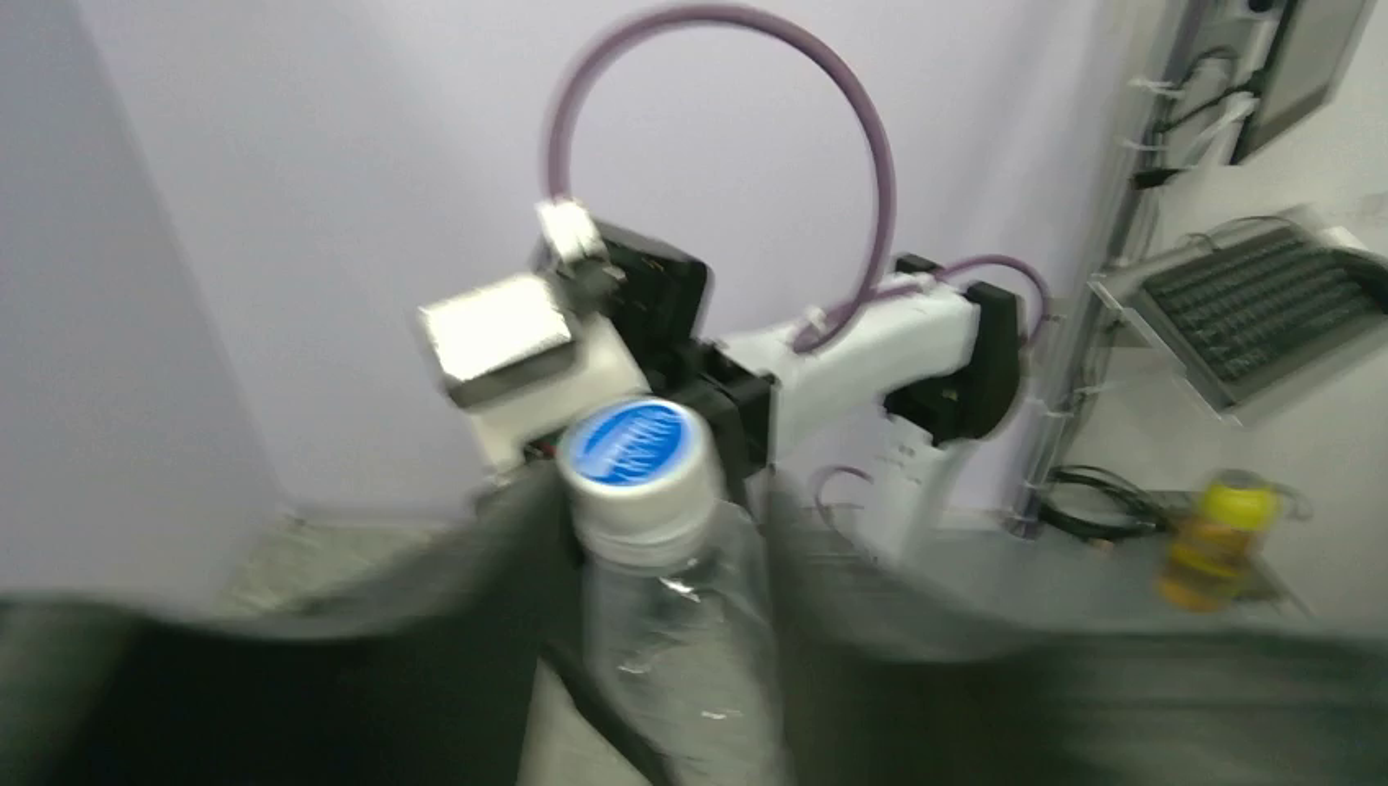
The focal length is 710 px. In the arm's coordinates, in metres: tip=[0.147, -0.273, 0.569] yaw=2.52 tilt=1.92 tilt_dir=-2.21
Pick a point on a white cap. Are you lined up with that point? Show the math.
White cap: at (639, 462)
Spot straight below the gripper: (663, 480)
Offset right in the picture ≈ -0.004 m
Offset up in the picture ≈ -0.004 m
Picture right, in the arm's axes = (cos(yaw), sin(yaw)) = (cos(2.52), sin(2.52)) = (-0.813, 0.582)
Picture up, in the arm's axes = (-sin(yaw), cos(yaw)) = (-0.582, -0.813)
Move = offset right × picture right + offset up × picture up = -0.004 × (-0.813, 0.582) + (-0.004) × (-0.582, -0.813) = (0.006, 0.001) m
Goal = tip + move = (0.147, -0.273) + (0.006, 0.001) = (0.153, -0.272) m
Length of the move = √(0.006² + 0.001²) = 0.006 m
Lined up (within 0.02 m)? 0.006 < 0.02, so yes
